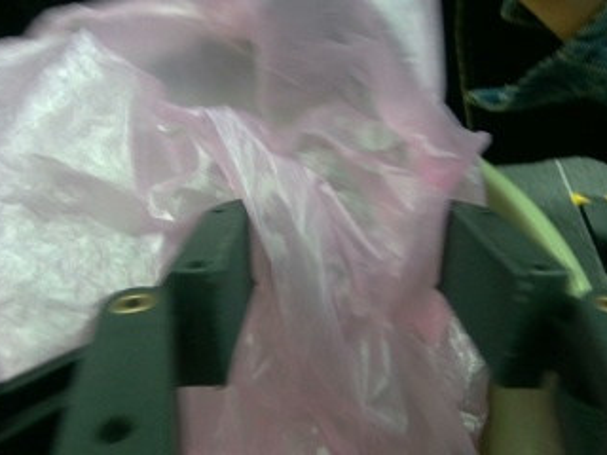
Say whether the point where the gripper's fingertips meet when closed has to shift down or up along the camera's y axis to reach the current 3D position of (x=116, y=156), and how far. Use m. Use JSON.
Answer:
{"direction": "up", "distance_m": 0.032}

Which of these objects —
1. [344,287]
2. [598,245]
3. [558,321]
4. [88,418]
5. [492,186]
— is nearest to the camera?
[88,418]

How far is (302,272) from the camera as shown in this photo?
0.372 ft

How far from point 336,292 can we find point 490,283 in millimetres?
44

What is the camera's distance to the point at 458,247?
95 mm

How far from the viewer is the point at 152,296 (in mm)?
72

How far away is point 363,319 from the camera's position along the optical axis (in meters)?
0.115

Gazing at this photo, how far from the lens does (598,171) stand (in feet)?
4.581

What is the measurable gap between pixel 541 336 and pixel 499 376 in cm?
1.2

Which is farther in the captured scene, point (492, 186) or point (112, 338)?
point (492, 186)

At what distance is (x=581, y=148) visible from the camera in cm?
112.7

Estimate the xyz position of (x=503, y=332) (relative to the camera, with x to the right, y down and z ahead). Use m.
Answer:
(0.038, 0.020, 0.077)

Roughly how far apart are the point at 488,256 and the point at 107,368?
0.230ft

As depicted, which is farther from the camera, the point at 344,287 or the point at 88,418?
the point at 344,287

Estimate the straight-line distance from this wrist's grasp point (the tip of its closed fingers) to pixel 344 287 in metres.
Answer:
0.015

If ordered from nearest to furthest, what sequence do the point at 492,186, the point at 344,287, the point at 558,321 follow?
the point at 558,321 → the point at 344,287 → the point at 492,186

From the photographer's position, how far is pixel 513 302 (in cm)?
7.4

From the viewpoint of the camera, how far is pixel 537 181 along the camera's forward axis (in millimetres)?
1364

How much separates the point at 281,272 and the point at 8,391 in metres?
0.065

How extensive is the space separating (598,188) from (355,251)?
156.3cm

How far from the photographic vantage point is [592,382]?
0.059 m

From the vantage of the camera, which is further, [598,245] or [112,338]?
[598,245]

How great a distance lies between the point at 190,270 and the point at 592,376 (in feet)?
0.221

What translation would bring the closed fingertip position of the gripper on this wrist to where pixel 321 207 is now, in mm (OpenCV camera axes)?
(-8, -8, 10)

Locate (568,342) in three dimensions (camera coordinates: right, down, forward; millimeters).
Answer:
(45, 20, 68)

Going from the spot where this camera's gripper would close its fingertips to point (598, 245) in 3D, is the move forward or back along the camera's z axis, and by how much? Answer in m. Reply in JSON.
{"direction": "forward", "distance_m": 1.070}

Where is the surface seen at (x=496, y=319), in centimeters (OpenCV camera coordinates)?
(3.8, 1.8, 7.9)
